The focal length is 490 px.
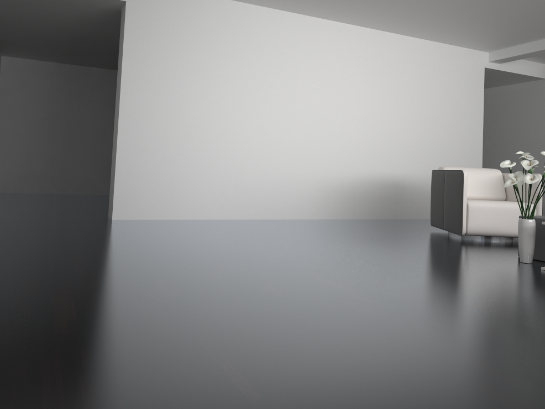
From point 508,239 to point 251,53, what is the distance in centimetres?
334

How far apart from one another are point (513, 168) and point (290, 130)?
4667 mm

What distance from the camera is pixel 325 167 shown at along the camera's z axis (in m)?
6.04

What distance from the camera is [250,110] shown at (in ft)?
18.2

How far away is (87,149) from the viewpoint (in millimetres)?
8571

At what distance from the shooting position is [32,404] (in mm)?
1218

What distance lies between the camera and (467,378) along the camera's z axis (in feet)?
4.85

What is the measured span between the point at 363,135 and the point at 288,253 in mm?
3227

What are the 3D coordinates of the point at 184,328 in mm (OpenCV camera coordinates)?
(-311, 437, 1801)

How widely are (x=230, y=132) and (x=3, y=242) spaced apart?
271 centimetres

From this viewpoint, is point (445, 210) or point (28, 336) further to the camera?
point (445, 210)

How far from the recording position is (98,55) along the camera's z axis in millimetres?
7486

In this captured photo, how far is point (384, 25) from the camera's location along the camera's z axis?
5.99m

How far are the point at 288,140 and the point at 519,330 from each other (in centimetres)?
410

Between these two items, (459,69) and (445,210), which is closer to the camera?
(445,210)

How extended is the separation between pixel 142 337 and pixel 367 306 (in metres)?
0.99

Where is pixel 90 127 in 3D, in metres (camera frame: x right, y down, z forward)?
(-3.22, -1.36, 8.56)

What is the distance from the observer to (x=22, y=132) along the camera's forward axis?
811 cm

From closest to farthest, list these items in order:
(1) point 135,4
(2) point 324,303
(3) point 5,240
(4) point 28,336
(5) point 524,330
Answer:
(4) point 28,336
(5) point 524,330
(2) point 324,303
(3) point 5,240
(1) point 135,4

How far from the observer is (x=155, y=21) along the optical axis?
5.00m

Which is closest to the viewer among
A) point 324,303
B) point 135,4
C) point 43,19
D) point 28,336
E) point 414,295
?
point 28,336

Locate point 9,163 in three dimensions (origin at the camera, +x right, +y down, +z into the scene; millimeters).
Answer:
(-4366, -686, 8081)

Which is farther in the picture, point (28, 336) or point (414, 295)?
point (414, 295)
